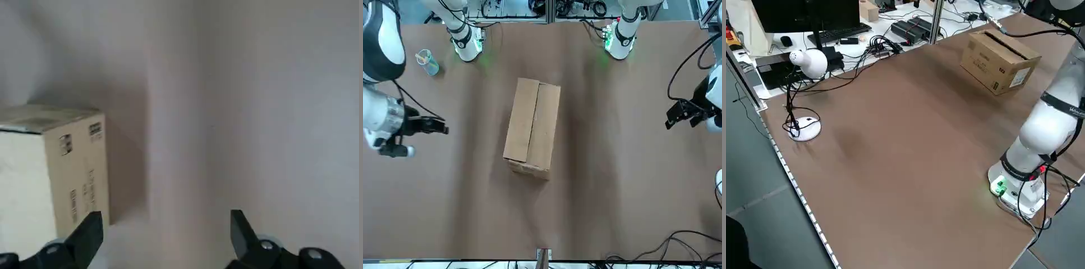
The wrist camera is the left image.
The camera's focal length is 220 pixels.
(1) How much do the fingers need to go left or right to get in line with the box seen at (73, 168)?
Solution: Something like 209 mm to the left.
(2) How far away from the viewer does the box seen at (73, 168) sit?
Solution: The box seen at (73, 168) sits about 437 mm away.
